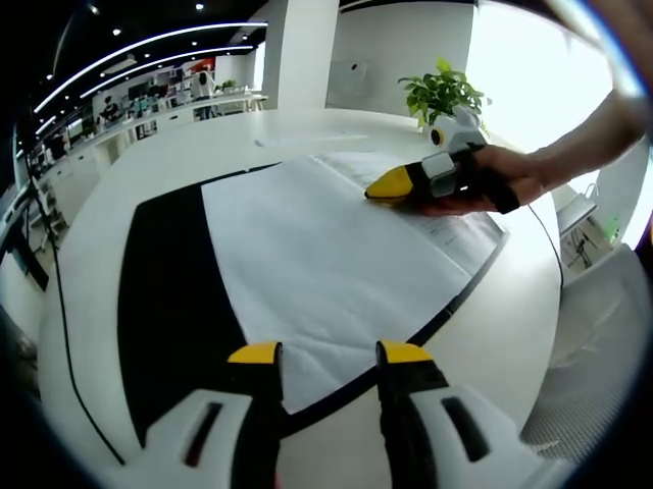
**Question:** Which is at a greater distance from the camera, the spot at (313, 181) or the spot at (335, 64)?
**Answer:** the spot at (335, 64)

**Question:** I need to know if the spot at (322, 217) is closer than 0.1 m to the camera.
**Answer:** no

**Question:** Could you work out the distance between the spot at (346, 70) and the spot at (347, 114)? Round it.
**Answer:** approx. 2.69 m

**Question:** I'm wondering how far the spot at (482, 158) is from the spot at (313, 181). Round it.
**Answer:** approx. 0.21 m

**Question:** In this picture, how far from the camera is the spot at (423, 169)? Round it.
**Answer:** approx. 0.20 m

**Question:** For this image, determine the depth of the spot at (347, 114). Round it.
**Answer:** approx. 0.87 m

